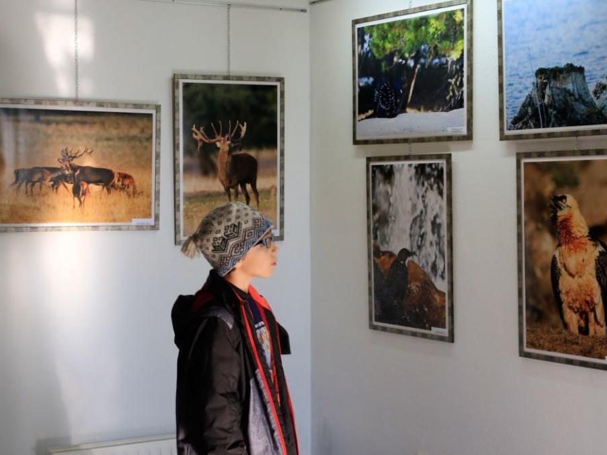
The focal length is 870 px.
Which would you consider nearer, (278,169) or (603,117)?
(603,117)

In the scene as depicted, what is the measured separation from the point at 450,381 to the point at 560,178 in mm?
1153

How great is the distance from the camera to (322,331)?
16.1 feet

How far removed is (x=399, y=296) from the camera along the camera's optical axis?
4.38 m

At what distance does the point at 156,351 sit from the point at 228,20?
185 cm

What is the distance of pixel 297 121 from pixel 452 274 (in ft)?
4.38

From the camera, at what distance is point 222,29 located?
4.72 m

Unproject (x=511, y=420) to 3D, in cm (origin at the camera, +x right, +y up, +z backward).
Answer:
(94, -87, -392)

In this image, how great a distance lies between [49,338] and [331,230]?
1609 millimetres

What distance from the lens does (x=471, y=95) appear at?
159 inches

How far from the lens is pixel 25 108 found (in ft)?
14.1

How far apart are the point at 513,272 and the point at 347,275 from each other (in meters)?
1.08

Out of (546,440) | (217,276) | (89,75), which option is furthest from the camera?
(89,75)

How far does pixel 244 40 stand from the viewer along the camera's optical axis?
4766 mm

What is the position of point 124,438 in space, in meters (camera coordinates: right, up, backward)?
(-0.96, -1.13, -4.61)

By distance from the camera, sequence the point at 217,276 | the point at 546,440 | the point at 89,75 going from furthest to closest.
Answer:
1. the point at 89,75
2. the point at 546,440
3. the point at 217,276

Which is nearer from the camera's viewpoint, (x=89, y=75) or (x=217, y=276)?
(x=217, y=276)

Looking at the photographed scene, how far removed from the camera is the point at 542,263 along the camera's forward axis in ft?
12.3

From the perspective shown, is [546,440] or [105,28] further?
[105,28]

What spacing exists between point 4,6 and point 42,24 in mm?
201

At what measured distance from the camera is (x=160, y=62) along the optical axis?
15.1 ft

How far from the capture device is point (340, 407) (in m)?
4.79

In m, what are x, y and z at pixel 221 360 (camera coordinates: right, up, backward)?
(-0.27, -0.44, -2.83)
